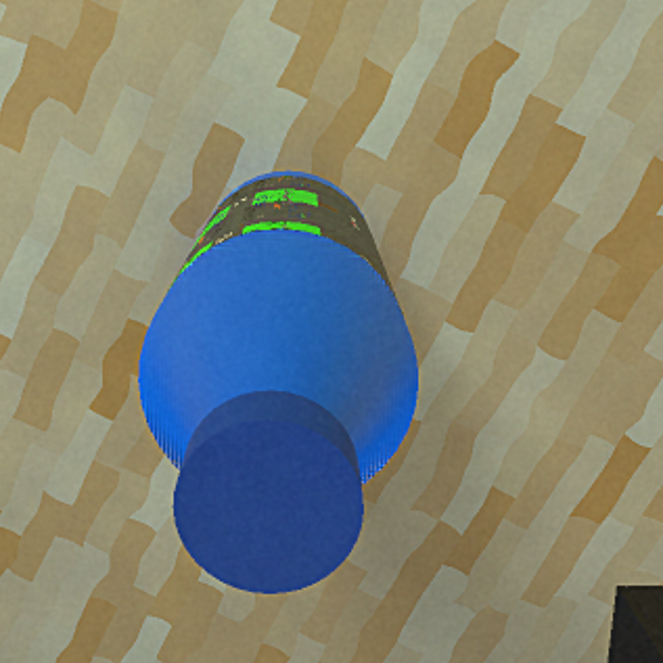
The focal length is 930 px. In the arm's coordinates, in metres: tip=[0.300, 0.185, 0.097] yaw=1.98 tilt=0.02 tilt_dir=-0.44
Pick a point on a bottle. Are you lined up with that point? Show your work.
Bottle: at (277, 335)
Spot straight below the gripper: (280, 512)
Offset right in the image ~ -0.002 m
Offset up in the image ~ 0.020 m
Image right, in the arm's axes = (cos(yaw), sin(yaw)) = (cos(1.98), sin(1.98)) = (-0.398, 0.917)
Image up, in the arm's axes = (-sin(yaw), cos(yaw)) = (-0.917, -0.398)
Move = offset right * image right + offset up * image up = -0.002 * (-0.398, 0.917) + 0.020 * (-0.917, -0.398) = (-0.018, -0.010) m
Target = tip + move = (0.300, 0.185) + (-0.018, -0.010) = (0.282, 0.175) m
Distance to move = sqrt((-0.018)**2 + (-0.010)**2) = 0.021 m
Lined up (within 0.02 m)? 0.021 >= 0.02, so no
